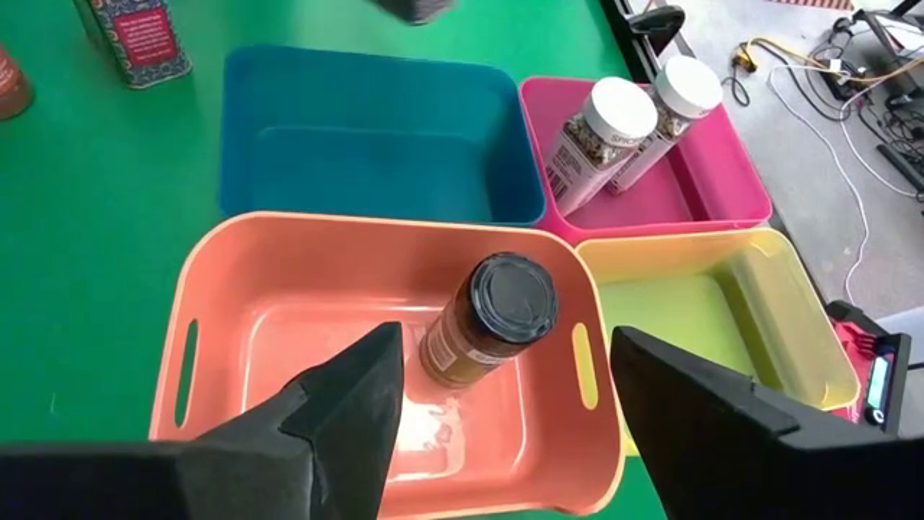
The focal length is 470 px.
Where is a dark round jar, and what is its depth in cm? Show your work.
Location: (498, 317)
Edges: (454, 294), (521, 351)
Apparent size = sqrt((521 - 454)**2 + (351 - 294)**2) = 88 px
True size ~ 4.1 cm
Distance = focal length * true size / apparent size = 470 * 4.1 / 88 = 21.9 cm
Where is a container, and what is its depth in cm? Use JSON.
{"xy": [296, 279], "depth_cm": 27.7}
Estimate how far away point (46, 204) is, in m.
0.280
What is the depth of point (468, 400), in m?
0.296
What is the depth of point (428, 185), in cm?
35.6
